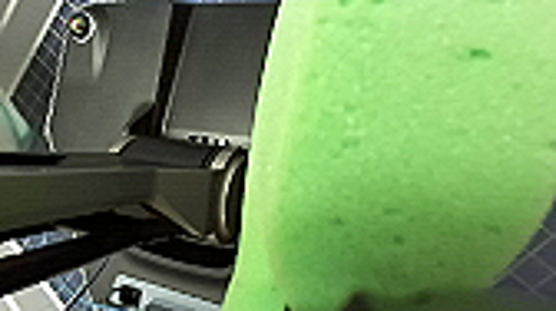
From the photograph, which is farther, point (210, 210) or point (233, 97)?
point (233, 97)

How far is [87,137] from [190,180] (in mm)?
323

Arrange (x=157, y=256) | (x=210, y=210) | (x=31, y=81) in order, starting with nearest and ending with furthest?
(x=210, y=210) → (x=157, y=256) → (x=31, y=81)

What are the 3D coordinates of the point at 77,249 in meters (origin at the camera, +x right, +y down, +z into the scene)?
(-0.147, 0.070, 0.219)

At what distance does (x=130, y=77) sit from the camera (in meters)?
0.494

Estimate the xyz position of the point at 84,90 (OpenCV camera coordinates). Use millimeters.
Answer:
(-337, -122, 522)

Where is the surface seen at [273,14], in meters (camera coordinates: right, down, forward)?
(0.005, -0.239, 0.482)

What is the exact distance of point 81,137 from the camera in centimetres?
51.2

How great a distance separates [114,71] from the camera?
507mm

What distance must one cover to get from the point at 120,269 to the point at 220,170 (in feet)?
0.906

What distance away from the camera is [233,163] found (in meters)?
0.345

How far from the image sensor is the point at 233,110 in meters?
0.468

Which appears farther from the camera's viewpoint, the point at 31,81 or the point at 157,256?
the point at 31,81

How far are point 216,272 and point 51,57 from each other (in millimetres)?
960

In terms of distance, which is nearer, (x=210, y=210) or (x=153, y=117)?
(x=210, y=210)

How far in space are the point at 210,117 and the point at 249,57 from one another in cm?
11.8

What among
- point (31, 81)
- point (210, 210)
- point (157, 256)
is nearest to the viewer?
point (210, 210)

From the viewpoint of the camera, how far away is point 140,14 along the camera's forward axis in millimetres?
502

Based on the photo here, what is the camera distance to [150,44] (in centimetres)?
49.0

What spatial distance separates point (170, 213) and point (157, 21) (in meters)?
0.366

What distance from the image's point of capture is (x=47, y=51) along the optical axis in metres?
0.930

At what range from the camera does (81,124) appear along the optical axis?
516 millimetres

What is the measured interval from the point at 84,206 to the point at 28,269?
50 mm
